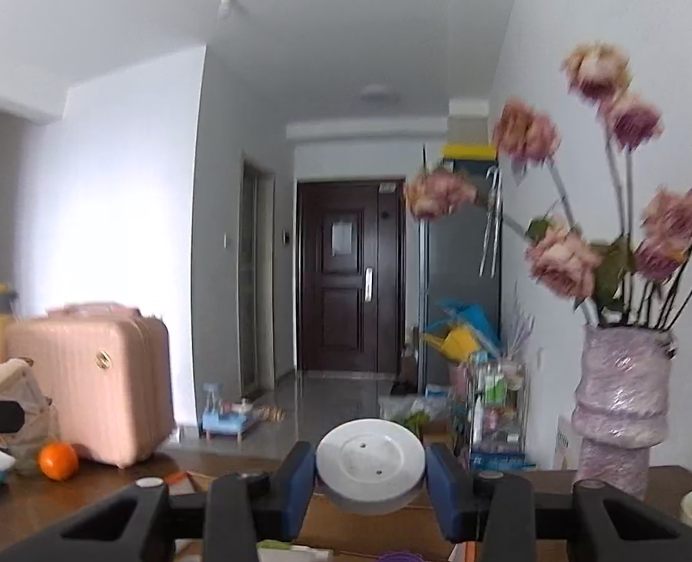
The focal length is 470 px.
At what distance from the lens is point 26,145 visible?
10.364 ft

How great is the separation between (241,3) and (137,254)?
5.723 feet

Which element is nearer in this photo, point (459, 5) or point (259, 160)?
point (459, 5)

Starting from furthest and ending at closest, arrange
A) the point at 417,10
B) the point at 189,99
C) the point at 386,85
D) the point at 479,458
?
the point at 386,85, the point at 189,99, the point at 417,10, the point at 479,458

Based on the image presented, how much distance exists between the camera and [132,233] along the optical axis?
2.93 meters

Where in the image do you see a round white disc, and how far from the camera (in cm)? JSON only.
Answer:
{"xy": [371, 465], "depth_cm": 12.7}

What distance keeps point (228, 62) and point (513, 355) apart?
9.349 ft

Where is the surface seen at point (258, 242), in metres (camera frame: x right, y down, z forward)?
(-0.818, -0.372, 4.309)

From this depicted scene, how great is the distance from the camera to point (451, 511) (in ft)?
0.29

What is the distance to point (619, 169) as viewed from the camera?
0.97m

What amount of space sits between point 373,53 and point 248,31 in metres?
0.90

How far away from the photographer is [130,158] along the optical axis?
115.91 inches

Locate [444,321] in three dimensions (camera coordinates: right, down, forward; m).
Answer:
(0.629, 0.252, 2.937)

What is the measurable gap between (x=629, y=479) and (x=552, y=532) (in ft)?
1.74

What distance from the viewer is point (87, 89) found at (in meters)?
3.06

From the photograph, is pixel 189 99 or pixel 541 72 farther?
pixel 189 99

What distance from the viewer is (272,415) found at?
3366 millimetres

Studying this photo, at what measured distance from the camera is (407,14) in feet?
8.17
